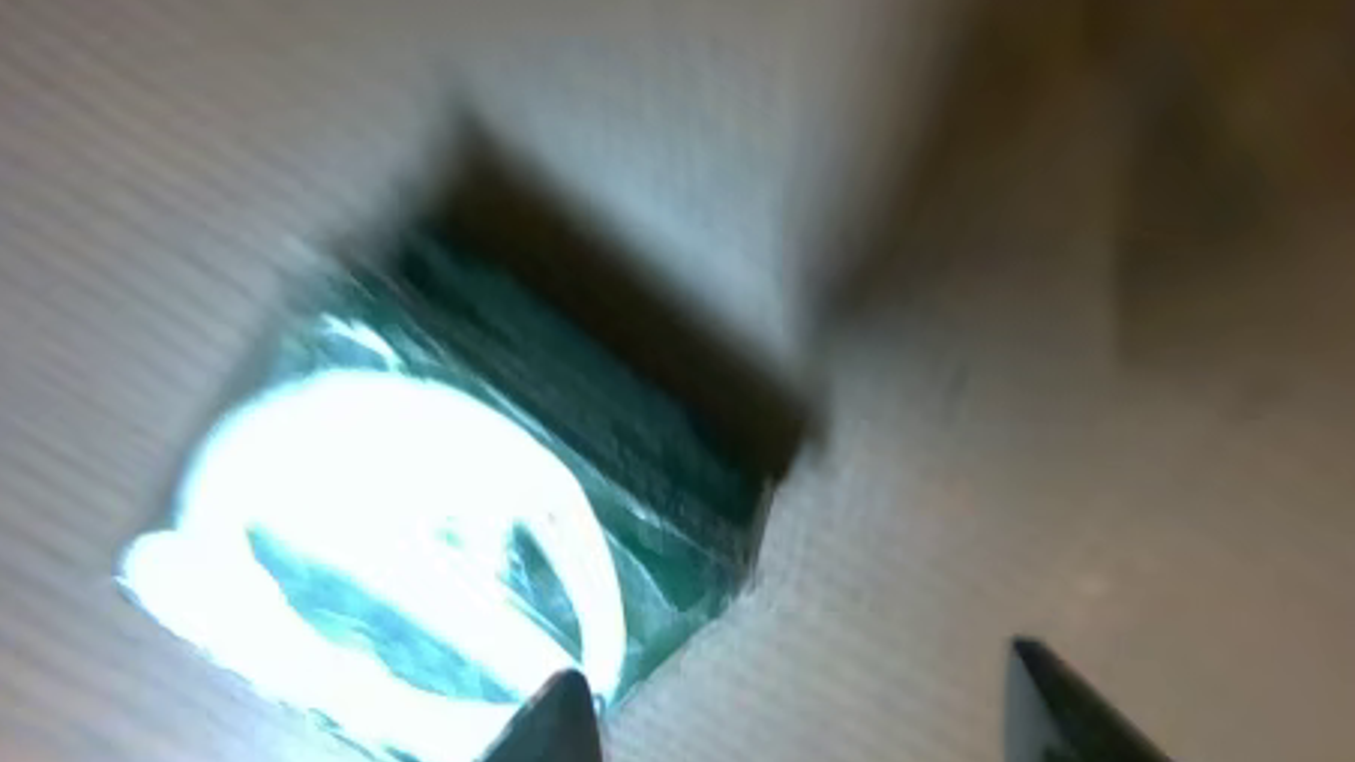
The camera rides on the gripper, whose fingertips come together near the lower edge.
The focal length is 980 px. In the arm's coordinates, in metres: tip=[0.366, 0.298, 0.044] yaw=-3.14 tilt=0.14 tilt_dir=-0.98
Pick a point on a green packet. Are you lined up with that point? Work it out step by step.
Green packet: at (460, 523)
Going straight down, the gripper lands at: (802, 512)
Gap right in the picture ~ -0.047 m
Gap up in the picture ~ 0.002 m
Picture right, in the arm's axes = (cos(yaw), sin(yaw)) = (cos(-3.14), sin(-3.14)) = (-1.000, -0.002)
Picture up, in the arm's axes = (-sin(yaw), cos(yaw)) = (0.002, -1.000)
Move = gap right * picture right + gap up * picture up = -0.047 * (-1.000, -0.002) + 0.002 * (0.002, -1.000) = (0.047, -0.002) m
Goal = tip + move = (0.366, 0.298) + (0.047, -0.002) = (0.413, 0.296) m
Length of the move = sqrt(0.047**2 + (-0.002)**2) = 0.047 m
Lined up (within 0.02 m)? 0.047 >= 0.02, so no
